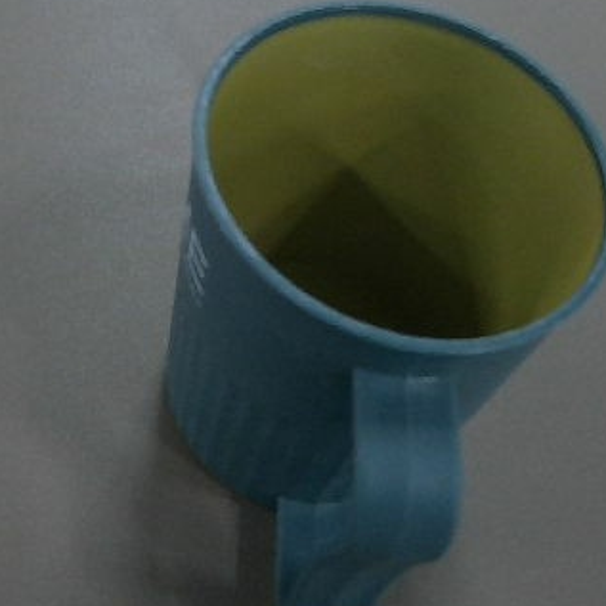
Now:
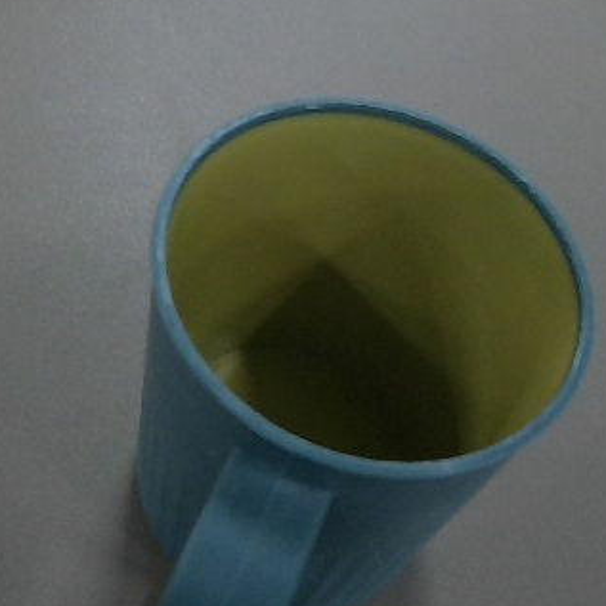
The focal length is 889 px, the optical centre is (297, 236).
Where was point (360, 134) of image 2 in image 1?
moved
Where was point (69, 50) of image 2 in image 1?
out of view
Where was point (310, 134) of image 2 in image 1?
moved
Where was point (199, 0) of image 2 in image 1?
out of view
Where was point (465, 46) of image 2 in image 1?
out of view
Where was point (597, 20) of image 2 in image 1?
out of view
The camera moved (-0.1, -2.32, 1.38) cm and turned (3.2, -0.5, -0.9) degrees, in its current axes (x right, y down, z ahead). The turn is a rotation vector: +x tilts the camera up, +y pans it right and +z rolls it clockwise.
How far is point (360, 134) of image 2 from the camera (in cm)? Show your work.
In image 1: it moved, so can't triangulate
Estimated depth ≈ 19.2 cm
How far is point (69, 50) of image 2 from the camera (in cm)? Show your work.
In image 1: out of view, so can't triangulate
Estimated depth ≈ 31.6 cm
